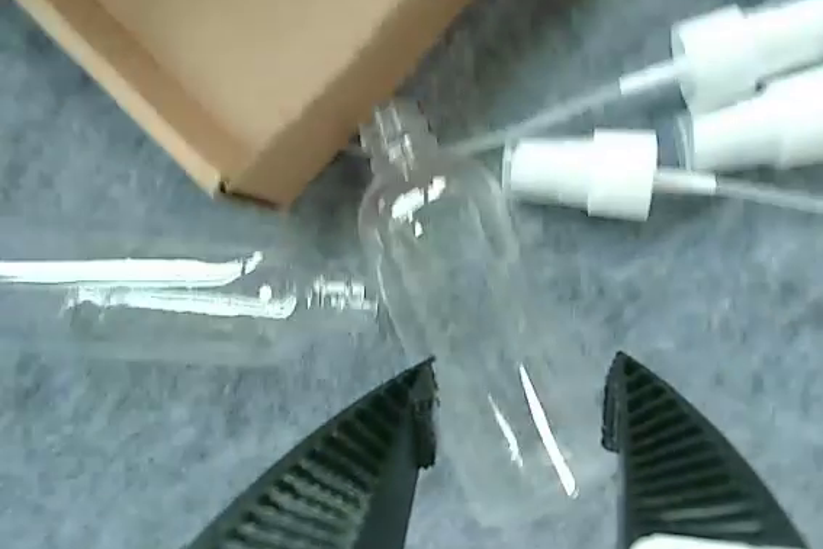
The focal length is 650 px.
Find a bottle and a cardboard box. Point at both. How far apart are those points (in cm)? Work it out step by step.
Bottle: pixel (517, 423), depth ≈ 19.8 cm
Cardboard box: pixel (250, 50), depth ≈ 20.6 cm
Gap in the image plane ≈ 14.2 cm
Depth gap = 20.6 - 19.8 = 0.8 cm
Total distance = √(gap in the image plane² + depth gap²) = √(14.2² + 0.8²) = 14.2 cm
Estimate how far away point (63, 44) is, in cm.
17.1
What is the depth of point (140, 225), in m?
0.213
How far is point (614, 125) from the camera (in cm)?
19.3
